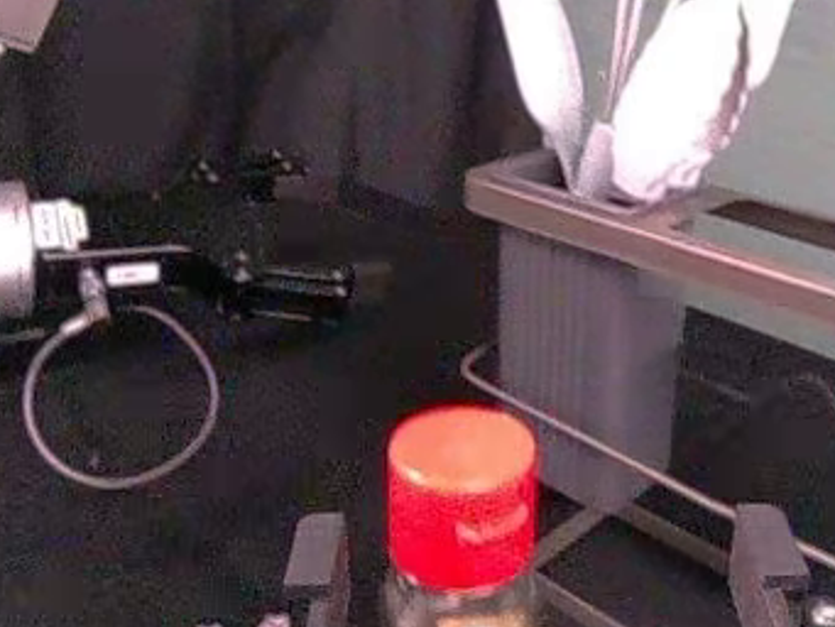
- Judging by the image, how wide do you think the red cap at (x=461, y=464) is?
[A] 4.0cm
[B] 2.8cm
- B
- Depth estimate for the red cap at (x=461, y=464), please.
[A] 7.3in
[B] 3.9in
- A
